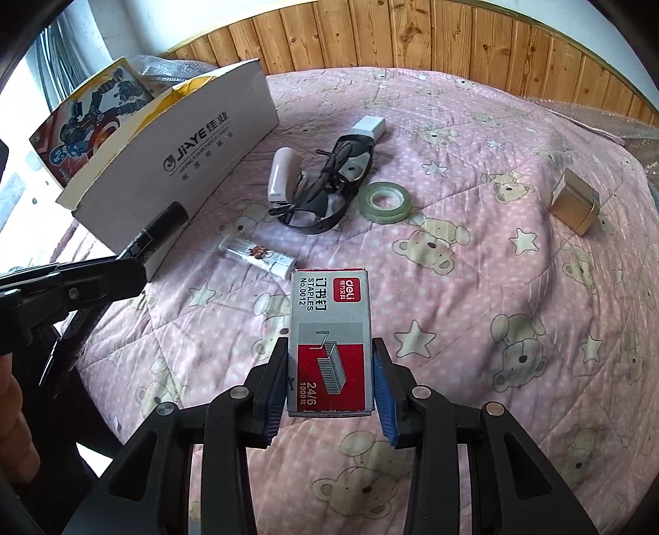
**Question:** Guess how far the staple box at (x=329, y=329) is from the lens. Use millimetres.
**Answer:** 112mm.

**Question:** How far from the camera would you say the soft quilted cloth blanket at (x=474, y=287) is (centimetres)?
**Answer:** 17.0cm.

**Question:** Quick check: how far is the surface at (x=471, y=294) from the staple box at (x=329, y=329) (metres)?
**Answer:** 0.120m.

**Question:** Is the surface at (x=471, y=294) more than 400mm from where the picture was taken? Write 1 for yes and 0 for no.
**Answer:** 0

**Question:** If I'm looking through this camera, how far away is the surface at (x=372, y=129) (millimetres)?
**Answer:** 262mm.

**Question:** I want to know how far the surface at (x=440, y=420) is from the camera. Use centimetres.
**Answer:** 6.3cm.

